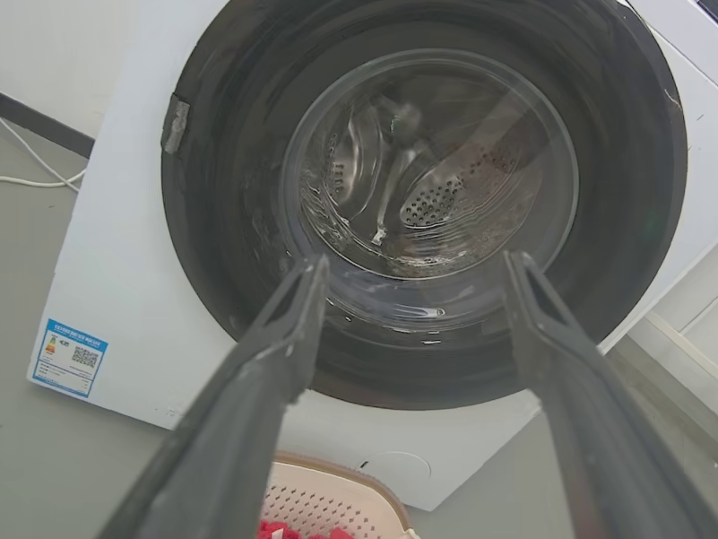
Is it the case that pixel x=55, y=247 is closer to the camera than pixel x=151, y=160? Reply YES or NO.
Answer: NO
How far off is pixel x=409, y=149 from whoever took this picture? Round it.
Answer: 46 centimeters
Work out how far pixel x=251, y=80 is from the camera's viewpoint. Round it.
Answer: 37 centimeters
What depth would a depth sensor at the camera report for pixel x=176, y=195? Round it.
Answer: 42 centimeters
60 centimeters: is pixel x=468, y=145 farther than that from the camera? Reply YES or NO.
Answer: NO
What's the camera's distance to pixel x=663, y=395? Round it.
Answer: 166 centimeters
